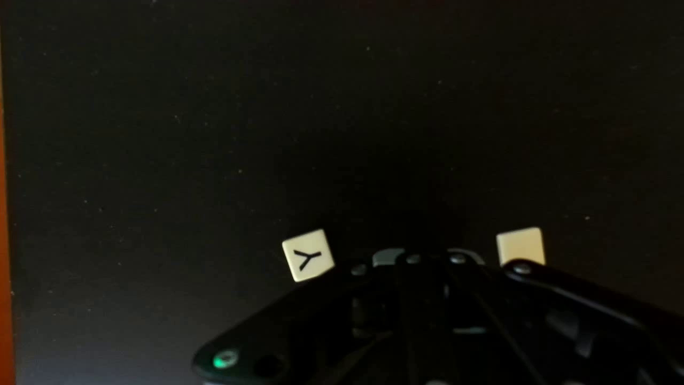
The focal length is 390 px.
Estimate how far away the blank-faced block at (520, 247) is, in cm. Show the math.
Real span ~ 2.1 cm
Edge pixels: (498, 251), (543, 245)
Span in pixels = sqrt((543 - 498)**2 + (251 - 245)**2) = 45 px
Depth = focal length * real span / span in pixels = 390 * 2.1 / 45 = 18.2 cm
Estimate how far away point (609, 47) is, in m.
0.169
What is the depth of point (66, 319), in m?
0.172
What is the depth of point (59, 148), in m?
0.163
